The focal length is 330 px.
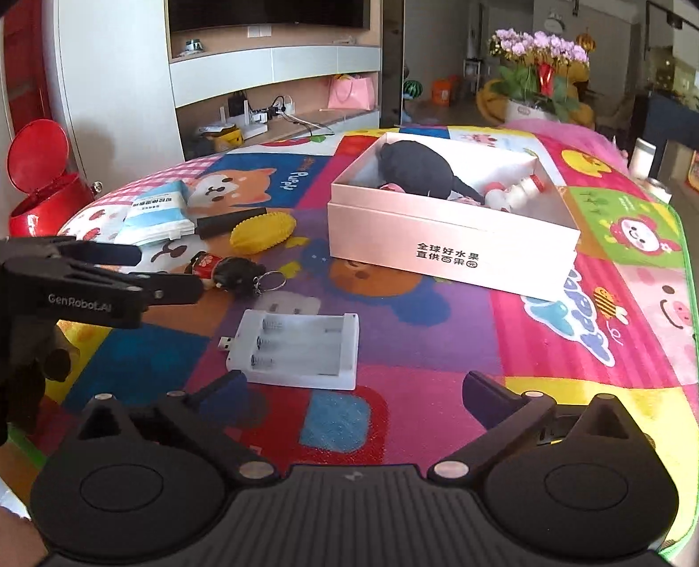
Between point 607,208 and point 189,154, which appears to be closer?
point 607,208

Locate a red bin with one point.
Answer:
(43, 191)

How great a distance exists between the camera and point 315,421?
169 mm

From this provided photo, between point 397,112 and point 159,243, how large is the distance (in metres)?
2.694

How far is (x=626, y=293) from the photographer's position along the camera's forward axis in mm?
267

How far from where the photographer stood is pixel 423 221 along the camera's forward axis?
234mm

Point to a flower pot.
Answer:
(528, 112)

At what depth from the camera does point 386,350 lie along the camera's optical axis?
20.7cm

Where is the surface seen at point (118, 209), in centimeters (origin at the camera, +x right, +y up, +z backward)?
(-33.9, 11.2, -39.2)

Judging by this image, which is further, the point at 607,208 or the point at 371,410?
the point at 607,208

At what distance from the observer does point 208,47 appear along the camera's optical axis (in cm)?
114.6

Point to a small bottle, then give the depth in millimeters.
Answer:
(522, 191), 297 millimeters

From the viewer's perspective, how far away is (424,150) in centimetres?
32.7

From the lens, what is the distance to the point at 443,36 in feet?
11.449

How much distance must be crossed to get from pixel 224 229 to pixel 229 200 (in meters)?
0.088

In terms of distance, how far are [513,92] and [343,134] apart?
0.914 meters

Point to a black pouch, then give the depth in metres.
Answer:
(416, 169), 0.314 metres

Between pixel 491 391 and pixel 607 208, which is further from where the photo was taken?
pixel 607 208

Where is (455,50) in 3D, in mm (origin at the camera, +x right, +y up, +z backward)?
(1594, 3588, -3951)

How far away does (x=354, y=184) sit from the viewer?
0.294 meters

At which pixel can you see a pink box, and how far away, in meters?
(451, 244), 0.238 meters

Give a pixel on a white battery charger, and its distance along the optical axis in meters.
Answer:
(300, 348), 0.195 meters

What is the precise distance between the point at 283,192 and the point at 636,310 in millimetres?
434
